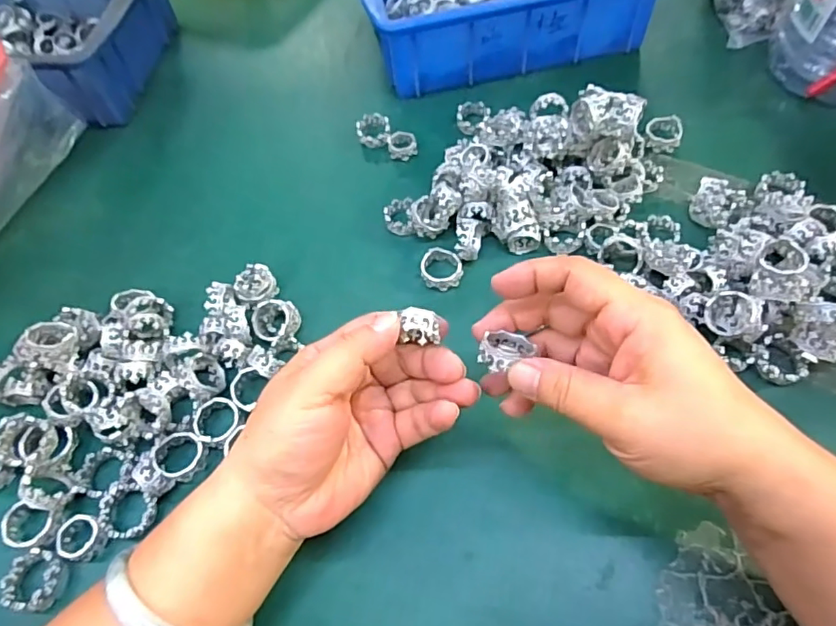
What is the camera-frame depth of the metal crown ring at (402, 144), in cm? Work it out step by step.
Opposite edges: (402, 131), (402, 161)
Real size parallel to the image plane ≈ 2.4 cm
Size in the image = 161 − 131 = 30 px
Focal length ≈ 540 px
Distance = focal length × real size / size in the image = 540 × 2.4 / 30 = 43.2 cm
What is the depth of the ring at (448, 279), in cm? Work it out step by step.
Opposite edges: (441, 247), (441, 291)
Real size parallel to the image plane ≈ 2.9 cm
Size in the image = 291 − 247 = 44 px
Distance = focal length × real size / size in the image = 540 × 2.9 / 44 = 35.6 cm
